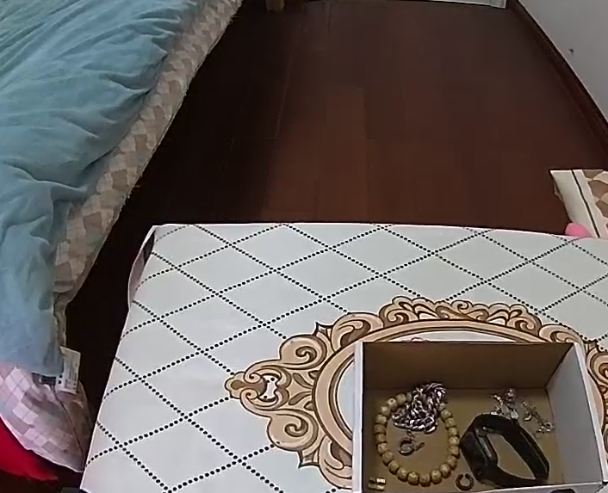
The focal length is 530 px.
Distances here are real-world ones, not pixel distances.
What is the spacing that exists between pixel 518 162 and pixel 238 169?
30.40 inches

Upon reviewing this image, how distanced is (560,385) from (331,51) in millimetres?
1741

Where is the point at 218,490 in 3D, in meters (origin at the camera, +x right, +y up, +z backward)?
(-0.070, -0.192, -0.384)

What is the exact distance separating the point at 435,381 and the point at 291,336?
0.140m

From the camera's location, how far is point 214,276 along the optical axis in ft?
1.787

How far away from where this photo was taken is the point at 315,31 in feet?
6.765

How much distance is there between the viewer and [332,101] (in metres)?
1.639

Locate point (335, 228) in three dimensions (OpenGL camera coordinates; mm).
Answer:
(34, 20, -581)

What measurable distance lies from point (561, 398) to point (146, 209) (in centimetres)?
113.5

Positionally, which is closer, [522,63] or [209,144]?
[209,144]

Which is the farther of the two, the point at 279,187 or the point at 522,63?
the point at 522,63

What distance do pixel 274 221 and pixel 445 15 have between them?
5.032 ft

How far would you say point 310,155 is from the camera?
1.440 metres

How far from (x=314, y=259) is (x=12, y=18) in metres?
0.993

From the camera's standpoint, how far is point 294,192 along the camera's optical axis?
4.361 ft

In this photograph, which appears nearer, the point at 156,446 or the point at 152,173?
the point at 156,446

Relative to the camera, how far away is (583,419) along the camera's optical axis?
0.344 metres

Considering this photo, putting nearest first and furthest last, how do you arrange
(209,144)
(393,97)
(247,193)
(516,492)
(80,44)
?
(516,492) < (80,44) < (247,193) < (209,144) < (393,97)

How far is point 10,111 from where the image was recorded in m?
0.553

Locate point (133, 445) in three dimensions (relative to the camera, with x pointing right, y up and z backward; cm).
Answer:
(-14.8, -16.7, -41.5)

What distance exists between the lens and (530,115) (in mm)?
1575

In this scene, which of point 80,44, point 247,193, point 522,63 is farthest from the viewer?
point 522,63

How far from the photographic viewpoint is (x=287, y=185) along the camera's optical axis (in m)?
1.353
